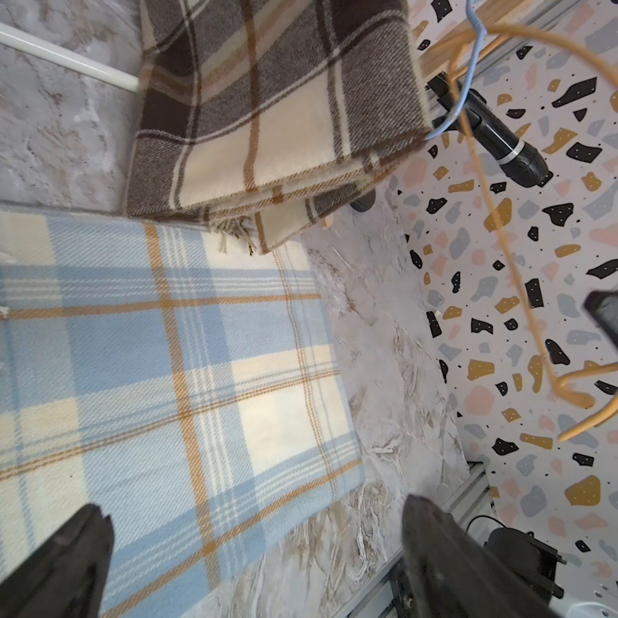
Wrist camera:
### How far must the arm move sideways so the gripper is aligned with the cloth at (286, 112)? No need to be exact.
The off-center distance of the cloth at (286, 112) from the gripper centerline is 2 centimetres to the right.

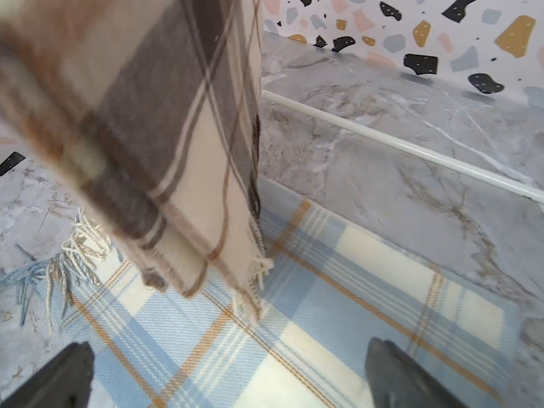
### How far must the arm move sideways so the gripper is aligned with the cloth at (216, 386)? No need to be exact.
The off-center distance of the cloth at (216, 386) from the gripper centerline is 2 centimetres to the left.

